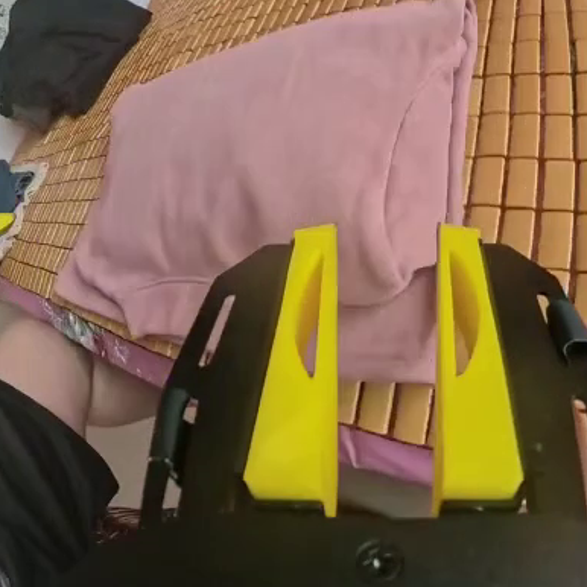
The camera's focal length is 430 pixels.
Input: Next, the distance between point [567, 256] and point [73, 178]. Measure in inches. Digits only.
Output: 31.9
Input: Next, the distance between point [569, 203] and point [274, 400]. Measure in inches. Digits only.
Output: 10.0
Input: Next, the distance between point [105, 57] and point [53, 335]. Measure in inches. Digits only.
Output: 25.9
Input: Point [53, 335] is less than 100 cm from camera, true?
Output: Yes.
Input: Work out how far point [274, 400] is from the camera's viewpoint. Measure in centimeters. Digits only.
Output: 7.7
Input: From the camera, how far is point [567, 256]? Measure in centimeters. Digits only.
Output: 22.8
